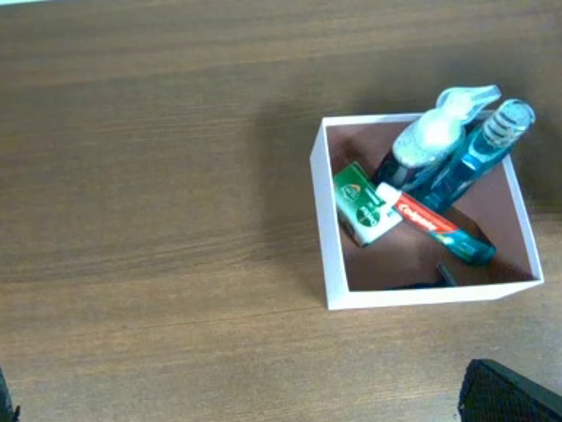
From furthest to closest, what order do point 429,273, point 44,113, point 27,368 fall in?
1. point 44,113
2. point 429,273
3. point 27,368

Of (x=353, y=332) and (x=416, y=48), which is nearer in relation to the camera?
(x=353, y=332)

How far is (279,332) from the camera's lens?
52.2cm

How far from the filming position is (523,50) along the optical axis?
68.7cm

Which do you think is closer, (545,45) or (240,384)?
(240,384)

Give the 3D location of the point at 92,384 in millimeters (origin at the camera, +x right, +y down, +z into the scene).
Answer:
(-201, 185, 485)

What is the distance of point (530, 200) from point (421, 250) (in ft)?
0.520

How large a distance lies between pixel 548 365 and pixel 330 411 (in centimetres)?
24.5

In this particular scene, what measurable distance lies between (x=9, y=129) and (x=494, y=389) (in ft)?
2.115

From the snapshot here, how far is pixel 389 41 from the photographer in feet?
2.215

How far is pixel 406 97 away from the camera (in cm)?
64.4

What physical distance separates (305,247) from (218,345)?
5.90 inches

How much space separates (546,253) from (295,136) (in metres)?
0.329

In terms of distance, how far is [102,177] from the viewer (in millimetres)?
570

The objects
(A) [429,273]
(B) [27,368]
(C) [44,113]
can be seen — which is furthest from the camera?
(C) [44,113]

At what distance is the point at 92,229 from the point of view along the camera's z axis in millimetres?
545

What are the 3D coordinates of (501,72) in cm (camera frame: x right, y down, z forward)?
(29.8, -18.9, 67.0)

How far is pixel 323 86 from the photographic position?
0.641m

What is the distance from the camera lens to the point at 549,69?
2.223 ft

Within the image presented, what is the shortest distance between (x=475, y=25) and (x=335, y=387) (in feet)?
1.756

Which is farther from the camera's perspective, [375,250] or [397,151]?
[375,250]

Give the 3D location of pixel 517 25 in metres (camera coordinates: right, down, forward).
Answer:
(0.334, -0.263, 0.701)

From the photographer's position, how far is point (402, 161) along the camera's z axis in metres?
0.503
